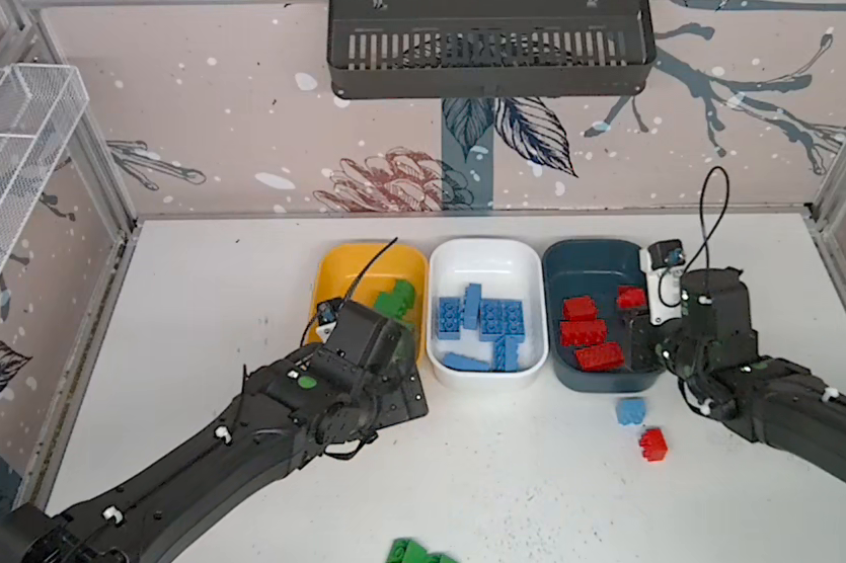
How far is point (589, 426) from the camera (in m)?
0.99
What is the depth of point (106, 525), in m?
0.46
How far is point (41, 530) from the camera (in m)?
0.44
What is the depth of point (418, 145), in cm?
118.4
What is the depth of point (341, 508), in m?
0.90
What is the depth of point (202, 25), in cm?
102.4
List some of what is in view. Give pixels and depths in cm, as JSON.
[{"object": "green lego brick", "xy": [405, 556], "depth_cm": 85.0}, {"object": "red square lego brick", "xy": [575, 309], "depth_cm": 107.6}, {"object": "red lego brick", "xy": [601, 357], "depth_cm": 102.8}]
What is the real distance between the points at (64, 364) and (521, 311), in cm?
68.8
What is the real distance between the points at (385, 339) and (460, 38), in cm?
57.3
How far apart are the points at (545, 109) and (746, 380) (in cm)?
59.9
